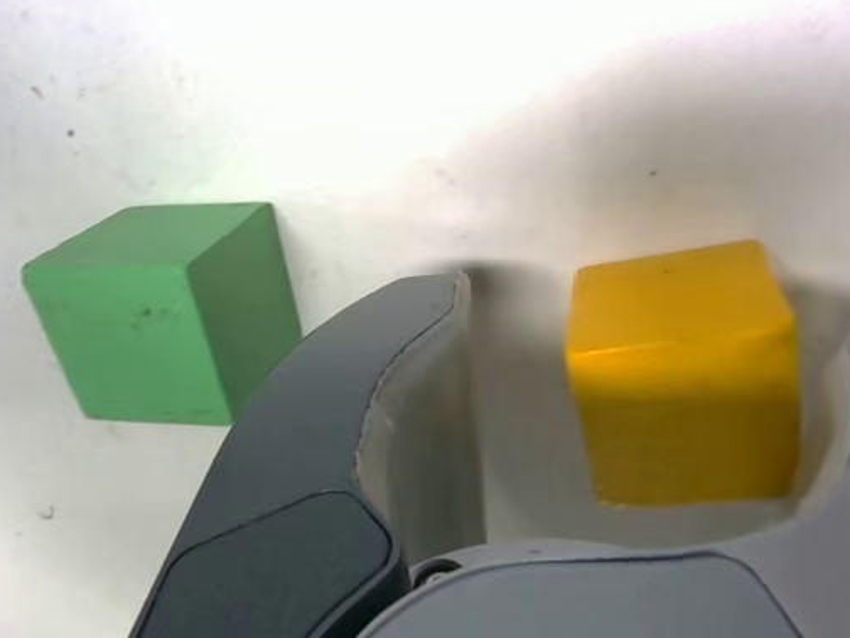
Not the length, the width: how wide is the yellow cube at (687,382)? [meters] Approx. 0.040 metres.
Compute the depth of the green cube at (149,324) in camera coordinates. [meters] Approx. 0.137 metres.
How far off is the yellow cube at (687,382) from the green cube at (149,324)? [meters] Approx. 0.108 metres.
